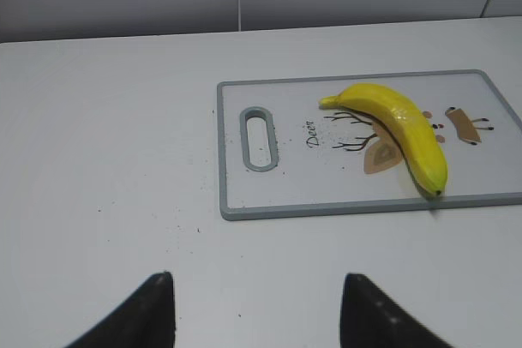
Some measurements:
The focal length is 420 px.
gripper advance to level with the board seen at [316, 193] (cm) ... 30.6
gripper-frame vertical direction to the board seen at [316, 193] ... down
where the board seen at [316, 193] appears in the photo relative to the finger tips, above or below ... above
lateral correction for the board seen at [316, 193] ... right
